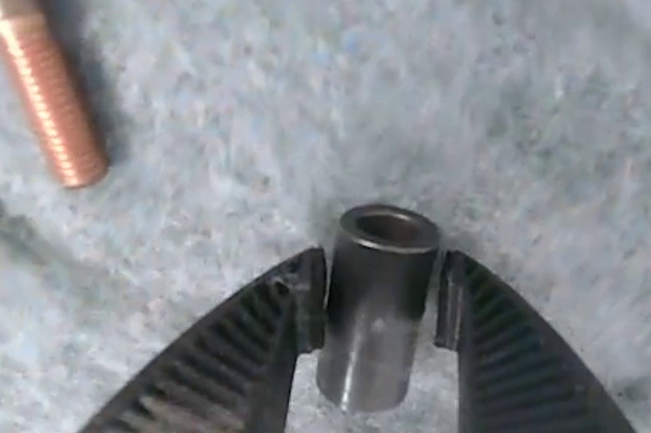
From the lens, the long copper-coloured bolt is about 10.2cm away.
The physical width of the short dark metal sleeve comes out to 1.7cm.
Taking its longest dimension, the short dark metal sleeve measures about 3.9cm.
